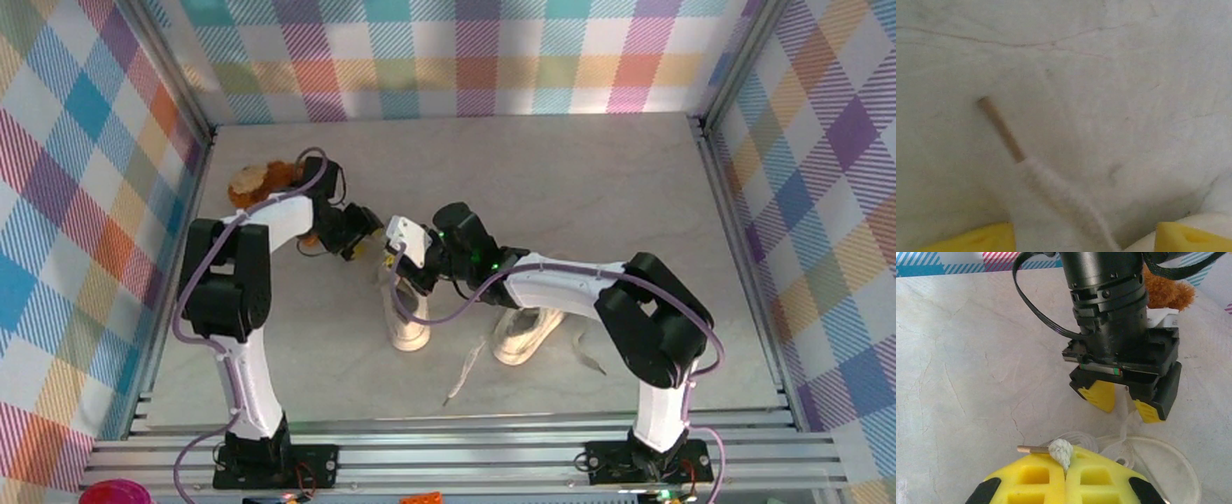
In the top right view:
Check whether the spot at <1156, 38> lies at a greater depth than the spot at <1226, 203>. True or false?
False.
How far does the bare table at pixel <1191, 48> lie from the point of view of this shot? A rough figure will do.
About 10 cm.
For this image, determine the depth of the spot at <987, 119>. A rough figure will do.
About 8 cm.
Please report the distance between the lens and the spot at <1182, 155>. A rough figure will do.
About 12 cm.
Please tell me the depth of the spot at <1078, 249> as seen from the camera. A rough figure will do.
About 11 cm.
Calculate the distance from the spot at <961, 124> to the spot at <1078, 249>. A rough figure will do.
About 7 cm.
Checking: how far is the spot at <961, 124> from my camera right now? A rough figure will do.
About 8 cm.
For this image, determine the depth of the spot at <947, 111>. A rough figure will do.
About 7 cm.
